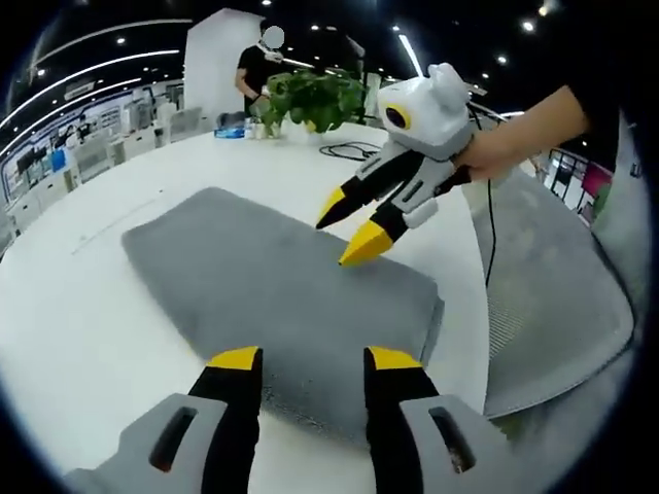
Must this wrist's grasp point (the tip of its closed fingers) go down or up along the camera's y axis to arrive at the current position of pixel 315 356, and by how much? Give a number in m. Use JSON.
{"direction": "down", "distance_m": 0.028}

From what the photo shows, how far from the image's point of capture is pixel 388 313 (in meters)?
0.182

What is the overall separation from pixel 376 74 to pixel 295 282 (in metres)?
6.798

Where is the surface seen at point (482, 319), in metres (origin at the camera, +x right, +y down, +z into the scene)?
(0.188, 0.081, 0.196)

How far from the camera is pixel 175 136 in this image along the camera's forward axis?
6.299ft

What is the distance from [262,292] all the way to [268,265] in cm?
3.7

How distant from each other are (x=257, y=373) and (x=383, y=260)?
7.33 inches

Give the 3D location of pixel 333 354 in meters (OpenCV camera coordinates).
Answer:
(0.008, 0.078, 0.150)

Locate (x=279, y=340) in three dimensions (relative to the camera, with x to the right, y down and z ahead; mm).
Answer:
(-33, 69, 156)

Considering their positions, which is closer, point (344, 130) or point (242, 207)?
point (242, 207)

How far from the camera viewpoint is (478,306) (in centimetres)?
21.1

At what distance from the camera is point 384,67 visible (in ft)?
14.005

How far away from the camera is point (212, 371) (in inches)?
2.95

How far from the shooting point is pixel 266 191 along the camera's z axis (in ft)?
1.216

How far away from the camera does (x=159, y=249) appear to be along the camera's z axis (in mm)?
221

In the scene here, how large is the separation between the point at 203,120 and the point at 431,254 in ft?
9.969

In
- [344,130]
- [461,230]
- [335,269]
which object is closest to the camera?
[335,269]

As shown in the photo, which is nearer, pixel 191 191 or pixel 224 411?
pixel 224 411

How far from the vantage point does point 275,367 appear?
13.7cm

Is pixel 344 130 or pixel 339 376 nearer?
pixel 339 376

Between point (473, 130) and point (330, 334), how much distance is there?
22.4cm

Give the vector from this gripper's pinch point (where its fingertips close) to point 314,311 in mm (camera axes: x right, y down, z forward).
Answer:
(-4, 1, 57)

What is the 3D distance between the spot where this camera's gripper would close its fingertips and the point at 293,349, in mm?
40

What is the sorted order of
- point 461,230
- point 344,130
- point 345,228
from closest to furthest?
point 345,228 < point 461,230 < point 344,130

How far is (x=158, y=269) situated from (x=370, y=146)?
0.845m

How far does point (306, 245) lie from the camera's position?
251 millimetres

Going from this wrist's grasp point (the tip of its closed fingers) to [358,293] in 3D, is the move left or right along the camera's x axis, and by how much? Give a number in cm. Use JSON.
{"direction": "right", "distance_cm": 3.7}
